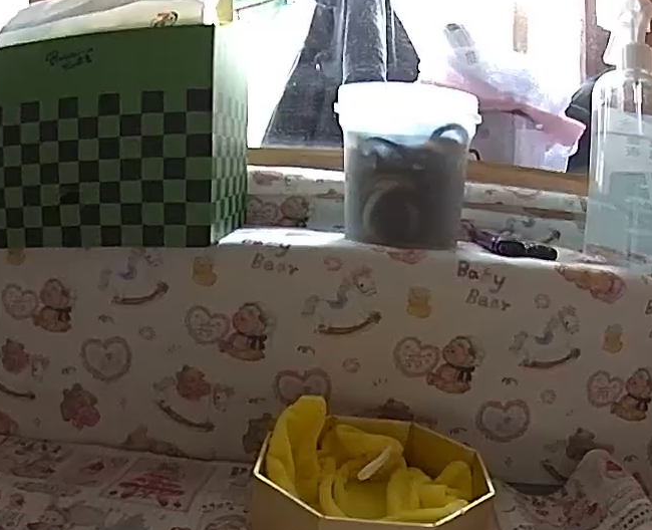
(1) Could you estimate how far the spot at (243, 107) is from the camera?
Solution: 42.2 centimeters
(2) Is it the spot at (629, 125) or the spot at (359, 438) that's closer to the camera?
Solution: The spot at (359, 438)
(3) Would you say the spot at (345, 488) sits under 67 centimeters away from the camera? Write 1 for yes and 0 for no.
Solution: 1
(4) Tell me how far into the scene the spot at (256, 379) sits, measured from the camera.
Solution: 37.7 centimeters
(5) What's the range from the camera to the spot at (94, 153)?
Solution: 33.7 centimeters
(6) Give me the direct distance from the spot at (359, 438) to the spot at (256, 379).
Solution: 7.9 centimeters
